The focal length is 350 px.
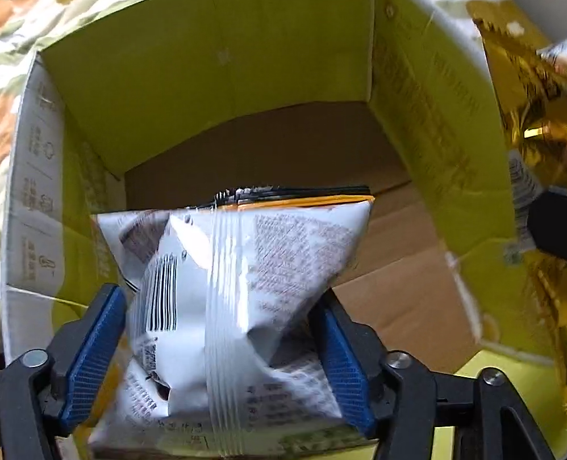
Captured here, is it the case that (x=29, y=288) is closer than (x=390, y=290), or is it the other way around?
(x=29, y=288)

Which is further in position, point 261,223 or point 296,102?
point 296,102

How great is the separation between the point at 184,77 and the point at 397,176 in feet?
0.580

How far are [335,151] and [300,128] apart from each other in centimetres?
3.5

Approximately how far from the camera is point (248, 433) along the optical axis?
3.30 inches

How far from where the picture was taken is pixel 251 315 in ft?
0.278

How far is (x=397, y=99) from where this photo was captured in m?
0.242

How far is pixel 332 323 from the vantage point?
0.094 meters

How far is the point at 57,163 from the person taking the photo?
16.8 centimetres

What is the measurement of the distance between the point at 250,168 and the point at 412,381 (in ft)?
0.703

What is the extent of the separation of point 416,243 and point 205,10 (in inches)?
8.54

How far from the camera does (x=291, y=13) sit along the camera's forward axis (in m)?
0.208

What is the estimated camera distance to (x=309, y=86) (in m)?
0.268

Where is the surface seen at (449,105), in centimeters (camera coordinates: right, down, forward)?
(10.7, -7.4, 19.2)

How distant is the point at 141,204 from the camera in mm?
247

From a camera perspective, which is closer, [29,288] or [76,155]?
[29,288]

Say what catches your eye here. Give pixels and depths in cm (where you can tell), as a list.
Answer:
- silver snack bag [234,309]: 8.5 cm
- open green box [218,43]: 21.2 cm
- gold snack bag [559,172]

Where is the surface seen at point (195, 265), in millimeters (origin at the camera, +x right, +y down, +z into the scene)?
(-24, 10, 92)
